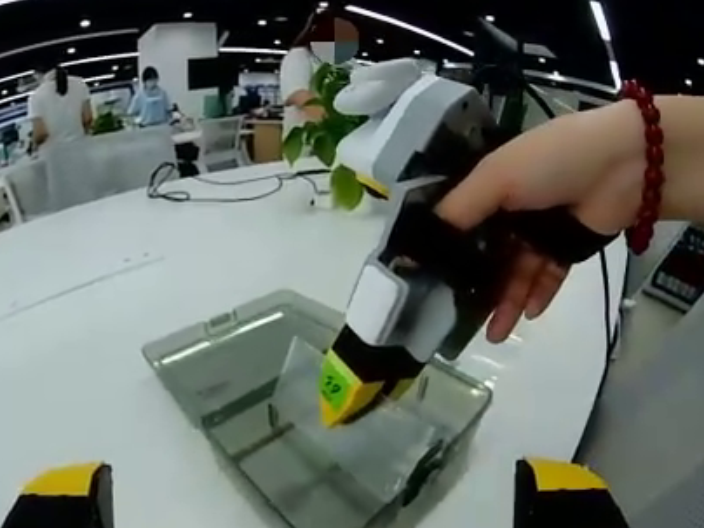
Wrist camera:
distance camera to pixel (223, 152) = 291 cm.
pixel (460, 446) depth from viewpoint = 23 cm.
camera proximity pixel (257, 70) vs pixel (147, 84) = Pixel (147, 84).
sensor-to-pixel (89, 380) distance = 26 cm.
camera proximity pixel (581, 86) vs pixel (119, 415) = Pixel (119, 415).
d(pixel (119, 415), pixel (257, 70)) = 639 cm.
